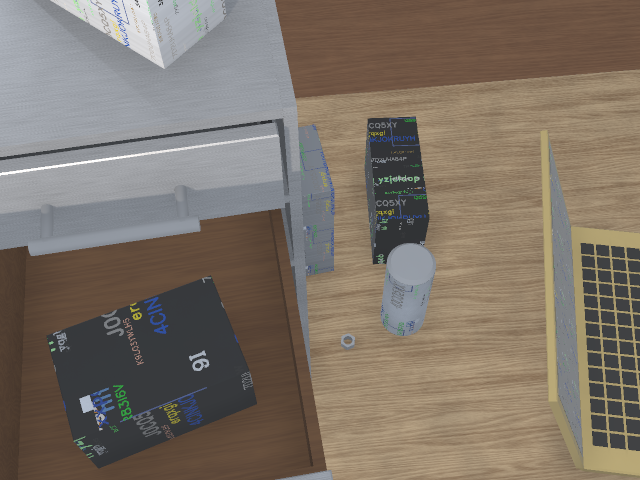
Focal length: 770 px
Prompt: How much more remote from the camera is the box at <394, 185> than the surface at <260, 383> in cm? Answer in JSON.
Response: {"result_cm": 33.2}

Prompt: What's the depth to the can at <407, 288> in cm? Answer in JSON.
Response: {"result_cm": 82.0}

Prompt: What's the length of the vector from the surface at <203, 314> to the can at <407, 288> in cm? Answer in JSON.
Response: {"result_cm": 32.9}

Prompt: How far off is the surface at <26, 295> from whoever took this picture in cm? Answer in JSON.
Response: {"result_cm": 62.5}

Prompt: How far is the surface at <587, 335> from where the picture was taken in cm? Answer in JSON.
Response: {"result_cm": 90.8}

